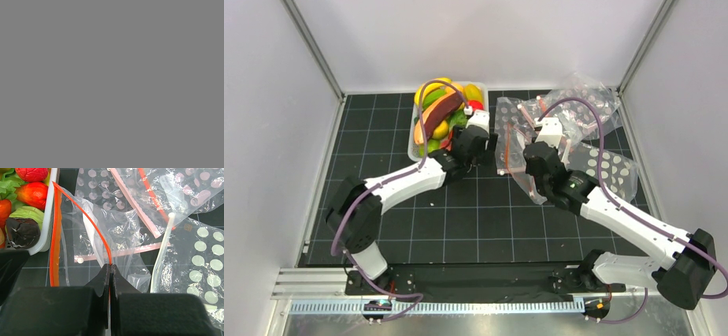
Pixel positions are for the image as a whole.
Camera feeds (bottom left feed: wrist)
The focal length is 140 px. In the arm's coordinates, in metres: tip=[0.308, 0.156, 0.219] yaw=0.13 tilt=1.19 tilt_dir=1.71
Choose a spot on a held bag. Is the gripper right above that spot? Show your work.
Held bag: at (140, 210)
Spot straight below the gripper: (113, 283)
Offset right in the image: about 0.070 m
Offset up in the image: about 0.181 m
Image right, in the arm's axes = (cos(yaw), sin(yaw)) = (cos(0.13), sin(0.13)) = (0.992, 0.130)
Image up, in the arm's axes = (-sin(yaw), cos(yaw)) = (-0.130, 0.992)
Move = offset right * image right + offset up * image up = 0.070 * (0.992, 0.130) + 0.181 * (-0.130, 0.992) = (0.046, 0.189) m
Target = tip + move = (0.308, 0.156) + (0.046, 0.189) = (0.354, 0.345) m
Distance to move = sqrt(0.046^2 + 0.189^2) = 0.195 m
Lined up (within 0.02 m)? 0.195 >= 0.02, so no
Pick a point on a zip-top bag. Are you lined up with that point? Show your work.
Zip-top bag: at (105, 227)
Spot straight below the gripper: (113, 283)
Offset right in the image: about -0.022 m
Offset up in the image: about 0.149 m
Image right, in the arm's axes = (cos(yaw), sin(yaw)) = (cos(0.13), sin(0.13)) = (0.992, 0.130)
Image up, in the arm's axes = (-sin(yaw), cos(yaw)) = (-0.130, 0.992)
Move = offset right * image right + offset up * image up = -0.022 * (0.992, 0.130) + 0.149 * (-0.130, 0.992) = (-0.041, 0.145) m
Target = tip + move = (0.308, 0.156) + (-0.041, 0.145) = (0.267, 0.301) m
Distance to move = sqrt((-0.041)^2 + 0.145^2) = 0.151 m
Lined up (within 0.02 m)? 0.151 >= 0.02, so no
